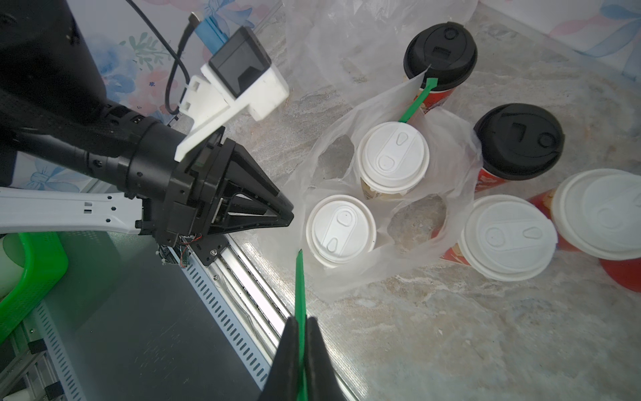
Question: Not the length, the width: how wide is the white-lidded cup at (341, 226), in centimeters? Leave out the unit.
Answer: 9

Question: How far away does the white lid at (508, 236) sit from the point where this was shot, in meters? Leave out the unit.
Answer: 0.24

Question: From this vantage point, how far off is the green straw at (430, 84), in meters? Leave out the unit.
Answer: 0.25

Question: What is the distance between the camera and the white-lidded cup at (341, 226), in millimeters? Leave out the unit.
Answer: 279

